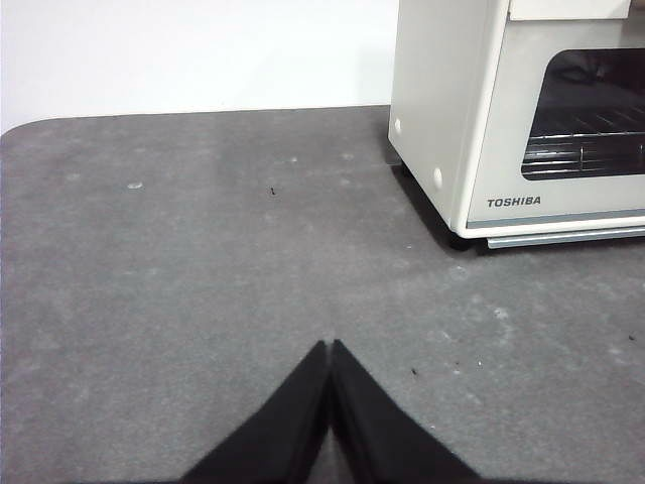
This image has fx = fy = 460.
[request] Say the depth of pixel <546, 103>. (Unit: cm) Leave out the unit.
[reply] 29.8
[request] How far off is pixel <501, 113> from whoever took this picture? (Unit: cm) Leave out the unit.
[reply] 29.6
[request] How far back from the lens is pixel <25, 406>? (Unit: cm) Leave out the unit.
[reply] 24.9
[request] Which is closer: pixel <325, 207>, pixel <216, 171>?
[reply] pixel <325, 207>
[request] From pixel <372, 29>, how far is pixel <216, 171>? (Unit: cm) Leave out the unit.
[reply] 33.2
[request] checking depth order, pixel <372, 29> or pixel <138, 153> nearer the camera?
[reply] pixel <138, 153>
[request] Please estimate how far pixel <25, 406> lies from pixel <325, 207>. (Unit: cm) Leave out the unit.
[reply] 28.0
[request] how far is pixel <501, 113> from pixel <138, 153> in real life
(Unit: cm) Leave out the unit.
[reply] 42.4
